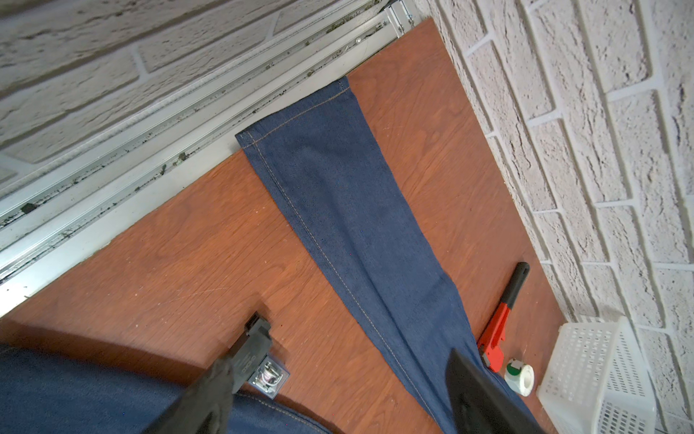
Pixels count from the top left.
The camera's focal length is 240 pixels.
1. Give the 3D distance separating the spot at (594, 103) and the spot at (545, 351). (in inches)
19.8 in
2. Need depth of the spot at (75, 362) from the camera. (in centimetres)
19.0 cm
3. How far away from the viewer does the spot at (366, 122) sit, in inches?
13.3 in
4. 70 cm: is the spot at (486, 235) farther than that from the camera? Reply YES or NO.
NO
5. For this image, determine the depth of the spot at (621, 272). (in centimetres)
47.3 cm
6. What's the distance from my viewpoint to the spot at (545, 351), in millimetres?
567 mm
